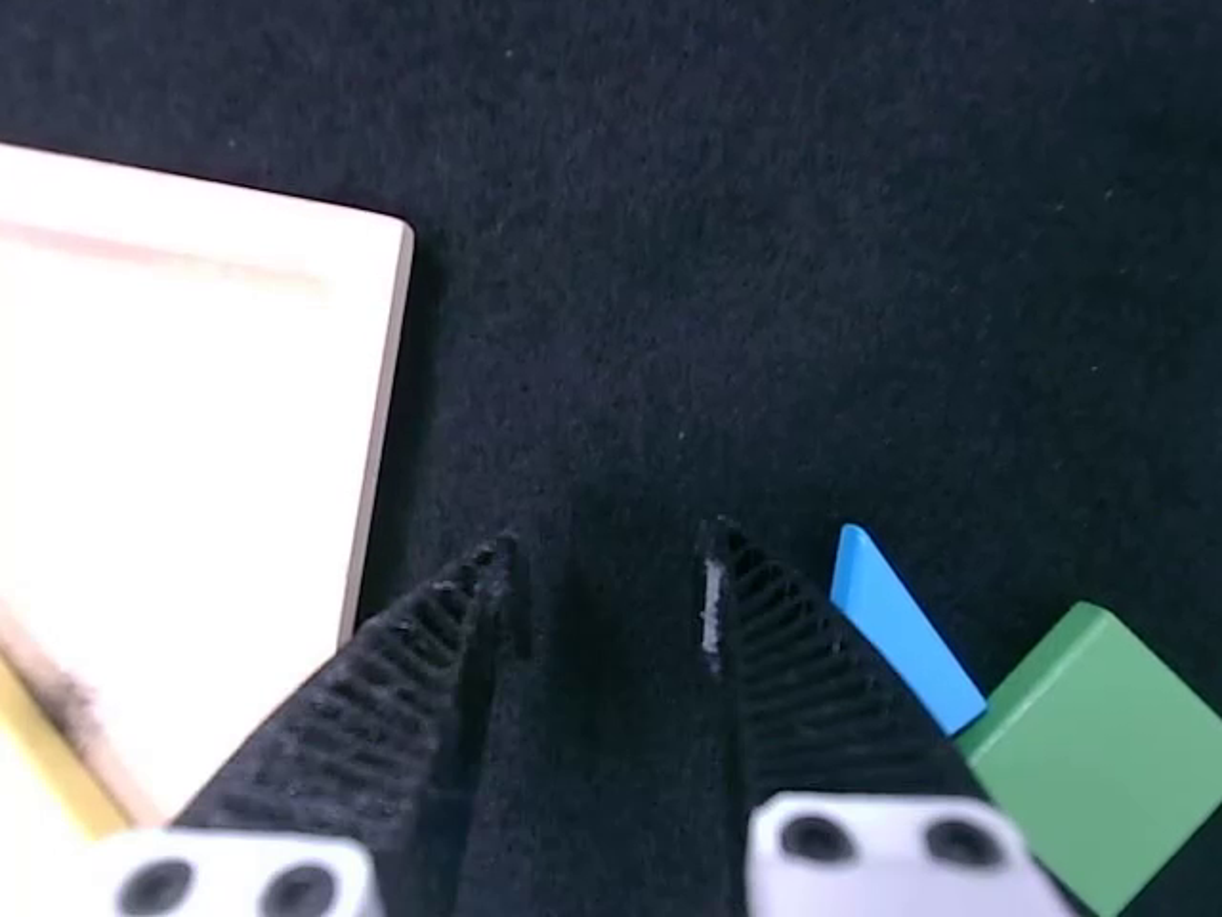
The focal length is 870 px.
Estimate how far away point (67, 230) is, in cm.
13.2
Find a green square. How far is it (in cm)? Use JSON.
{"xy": [1079, 744], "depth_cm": 13.4}
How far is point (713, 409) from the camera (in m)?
0.139
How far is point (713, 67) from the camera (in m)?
0.137
